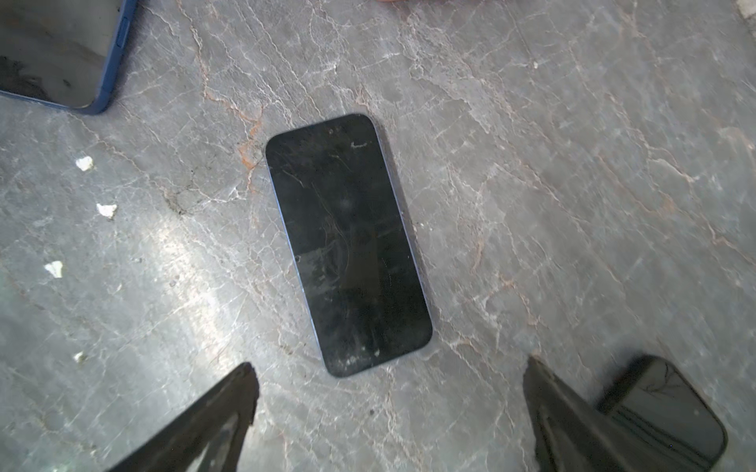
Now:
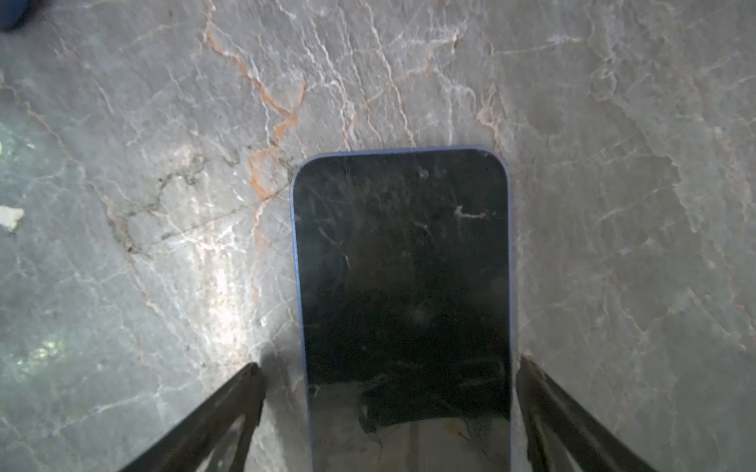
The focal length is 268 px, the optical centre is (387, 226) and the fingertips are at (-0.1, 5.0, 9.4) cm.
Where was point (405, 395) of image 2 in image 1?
[348, 249]
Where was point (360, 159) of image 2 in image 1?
[296, 131]
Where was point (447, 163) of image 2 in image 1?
[341, 123]
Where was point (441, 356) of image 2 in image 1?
[363, 222]
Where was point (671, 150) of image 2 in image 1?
[462, 95]
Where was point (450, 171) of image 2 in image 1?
[343, 126]
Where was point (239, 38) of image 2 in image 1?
[223, 90]
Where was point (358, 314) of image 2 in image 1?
[313, 211]
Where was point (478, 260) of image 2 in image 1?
[369, 167]
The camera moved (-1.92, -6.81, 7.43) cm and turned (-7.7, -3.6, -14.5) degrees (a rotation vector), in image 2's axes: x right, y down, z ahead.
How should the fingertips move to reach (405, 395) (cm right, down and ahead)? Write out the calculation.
Match in image 1: (348, 249)
Lens distortion: small
Without the rotation = (348, 249) rotated by (7.7, 3.6, 14.5) degrees = (365, 205)
Shift in y = 205 - 395 = -190 px
Pixels from centre = 205 - 226 = -21 px
Depth = (focal length * move down - pixels from centre * move ahead) / shift = (268 * (-6.81) - (-21) * 7.43) / (-190) = (-1825.08 - (-156.03)) / (-190) = -1669.05 / (-190) = 8.8 cm
Right of the camera ≈ 0.6 cm
Down from the camera ≈ 5.2 cm
From the fingertips = (right, down, depth) - fingertips = (0.6, 5.2, 8.8) - (-0.1, 5.0, 9.4) = (0.7, 0.2, -0.6) cm
Between the fingers? yes
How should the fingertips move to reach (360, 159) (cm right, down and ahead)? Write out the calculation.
Match in image 1: (296, 131)
Lens distortion: small
Without the rotation = (296, 131) rotated by (7.7, 3.6, 14.5) degrees = (341, 71)
Shift in y = 71 - 159 = -88 px
Pixels from centre = 71 - 226 = -155 px
Depth = (focal length * move down - pixels from centre * move ahead) / shift = (268 * (-6.81) - (-155) * 7.43) / (-88) = (-1825.08 - (-1151.65)) / (-88) = -673.43 / (-88) = 7.7 cm
Right of the camera = (x - centre x) * depth / focal length = (360 - 387) * 7.7 / 268 = -0.8 cm
Down from the camera = (y - centre y) * depth / focal length = (159 - 226) * 7.7 / 268 = -1.9 cm
From the fingertips = (right, down, depth) - fingertips = (-0.8, -1.9, 7.7) - (-0.1, 5.0, 9.4) = (-0.7, -6.9, -1.7) cm
Between the fingers? no
